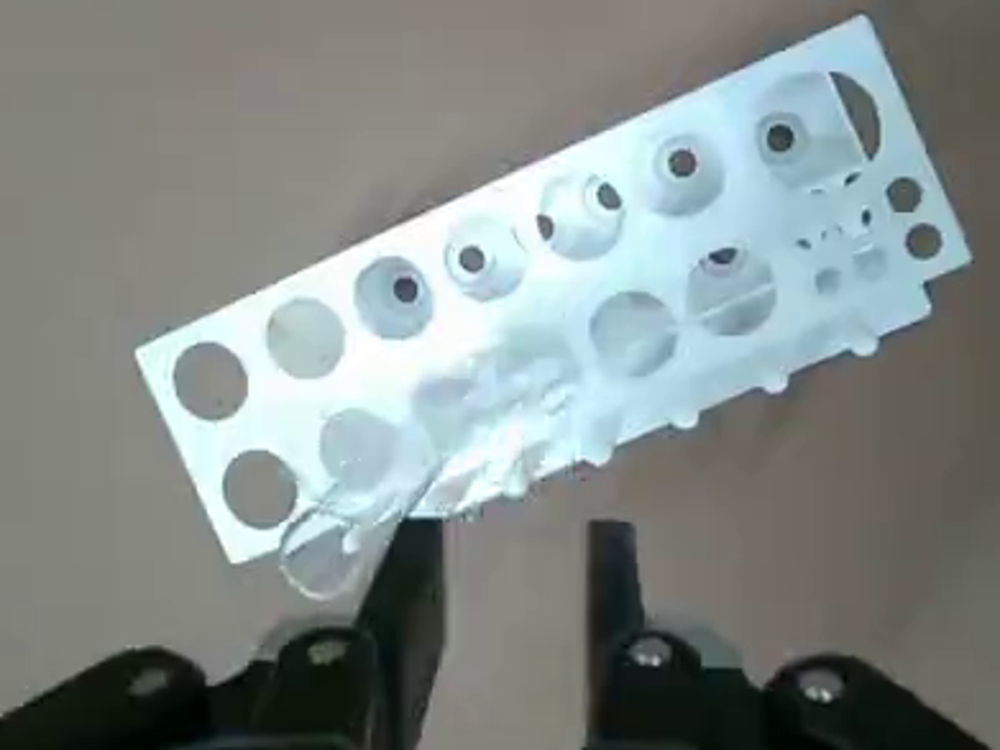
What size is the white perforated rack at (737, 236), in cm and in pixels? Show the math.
True span ≈ 22.0 cm
Opposite edges: (197, 487), (926, 156)
Span in the image = sqrt((926 - 197)^2 + (487 - 156)^2) = 801 px
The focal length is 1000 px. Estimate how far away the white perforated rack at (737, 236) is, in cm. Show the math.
Distance from the camera = focal length * true span / span in the image = 1000 * 22.0 / 801 = 27.5 cm
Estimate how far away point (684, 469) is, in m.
0.362
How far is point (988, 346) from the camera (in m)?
0.344
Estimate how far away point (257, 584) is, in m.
0.388
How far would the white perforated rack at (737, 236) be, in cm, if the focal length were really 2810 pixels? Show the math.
Distance from the camera = focal length * true span / span in the image = 2810 * 22.0 / 801 = 77.2 cm
